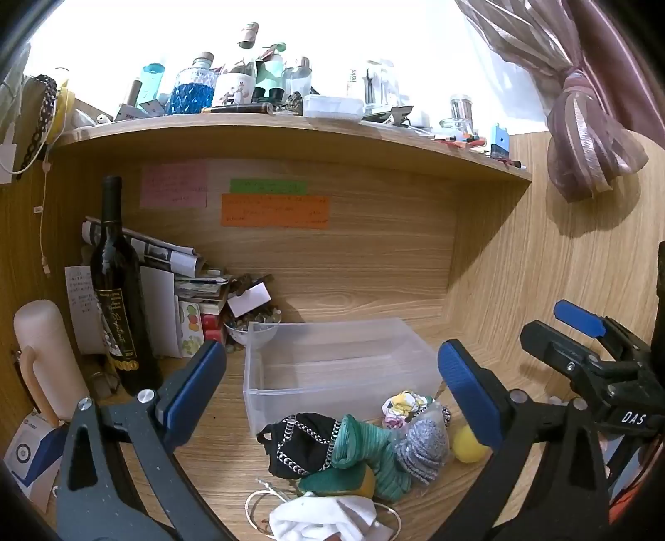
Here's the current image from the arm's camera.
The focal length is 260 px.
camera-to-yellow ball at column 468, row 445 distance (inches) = 8
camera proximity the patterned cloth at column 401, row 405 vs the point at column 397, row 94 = patterned cloth at column 401, row 405
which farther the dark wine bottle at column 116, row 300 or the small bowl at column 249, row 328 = small bowl
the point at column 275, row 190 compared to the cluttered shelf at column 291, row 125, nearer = cluttered shelf at column 291, row 125
